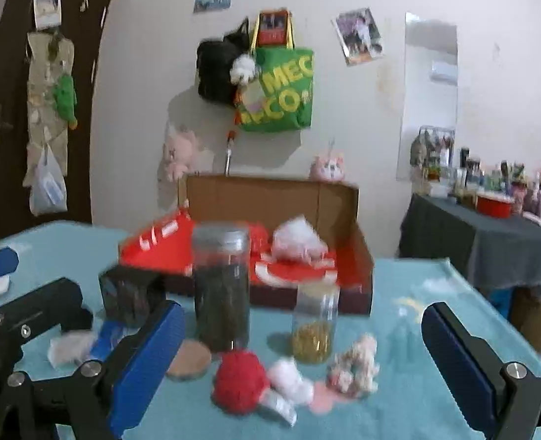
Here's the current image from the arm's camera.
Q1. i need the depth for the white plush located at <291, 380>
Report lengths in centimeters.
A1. 23.2 centimeters

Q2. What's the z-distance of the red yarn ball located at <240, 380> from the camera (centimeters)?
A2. 22.0 centimeters

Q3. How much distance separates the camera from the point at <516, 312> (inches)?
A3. 40.3 inches

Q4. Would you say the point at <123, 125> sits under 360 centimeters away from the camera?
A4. yep

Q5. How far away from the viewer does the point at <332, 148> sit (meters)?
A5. 1.406 meters

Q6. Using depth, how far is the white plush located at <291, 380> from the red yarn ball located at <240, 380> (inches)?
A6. 1.7 inches

